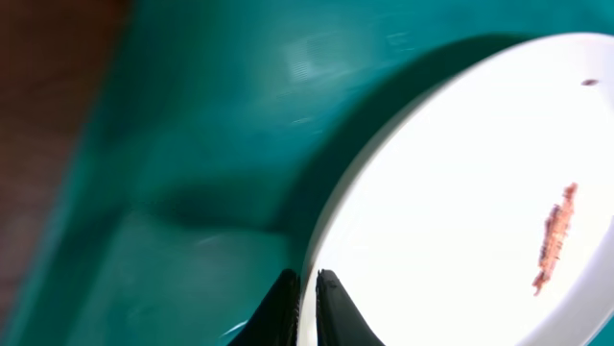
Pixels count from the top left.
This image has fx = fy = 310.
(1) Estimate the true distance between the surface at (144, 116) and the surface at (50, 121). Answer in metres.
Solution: 0.023
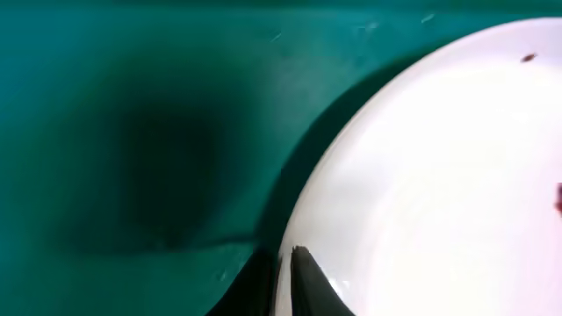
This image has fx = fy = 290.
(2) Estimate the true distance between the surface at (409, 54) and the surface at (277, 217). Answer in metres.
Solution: 0.078
